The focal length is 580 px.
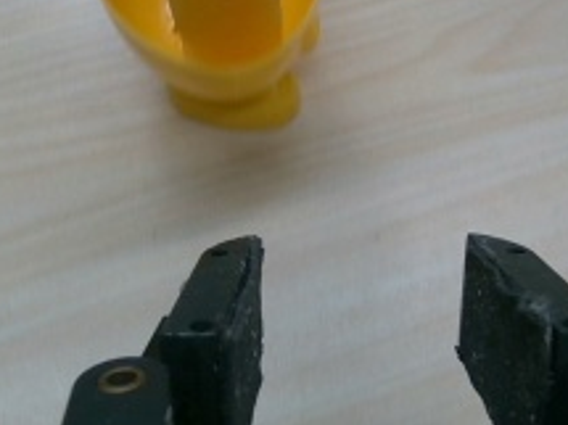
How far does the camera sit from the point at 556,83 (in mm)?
233

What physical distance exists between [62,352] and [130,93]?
10.2 centimetres

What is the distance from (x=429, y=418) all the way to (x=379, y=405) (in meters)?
0.016

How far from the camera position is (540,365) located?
7.2cm

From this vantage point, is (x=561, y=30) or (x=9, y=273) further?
(x=561, y=30)

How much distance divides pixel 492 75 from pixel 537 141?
0.115ft

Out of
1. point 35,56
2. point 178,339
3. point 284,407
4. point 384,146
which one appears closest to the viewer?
point 178,339

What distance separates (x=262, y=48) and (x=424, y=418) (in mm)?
126

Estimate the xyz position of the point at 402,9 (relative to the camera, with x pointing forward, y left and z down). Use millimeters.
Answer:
(252, -52, -89)

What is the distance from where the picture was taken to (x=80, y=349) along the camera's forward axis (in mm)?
181

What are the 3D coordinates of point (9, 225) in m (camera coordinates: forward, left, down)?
(0.202, 0.094, 0.005)

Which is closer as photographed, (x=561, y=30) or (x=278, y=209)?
(x=278, y=209)

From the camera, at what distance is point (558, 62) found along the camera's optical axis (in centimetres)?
23.8

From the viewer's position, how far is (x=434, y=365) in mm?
178

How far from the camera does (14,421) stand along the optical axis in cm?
17.1

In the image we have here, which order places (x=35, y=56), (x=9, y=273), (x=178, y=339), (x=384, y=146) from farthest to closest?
(x=35, y=56), (x=384, y=146), (x=9, y=273), (x=178, y=339)

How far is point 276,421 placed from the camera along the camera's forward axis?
0.170m

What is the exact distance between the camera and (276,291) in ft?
0.623

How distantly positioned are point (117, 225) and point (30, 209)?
0.103 feet

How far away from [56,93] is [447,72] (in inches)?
6.11

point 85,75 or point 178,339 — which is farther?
point 85,75

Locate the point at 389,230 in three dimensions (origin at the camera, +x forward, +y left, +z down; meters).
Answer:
(0.200, -0.037, 0.007)

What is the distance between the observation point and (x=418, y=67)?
23.6 cm
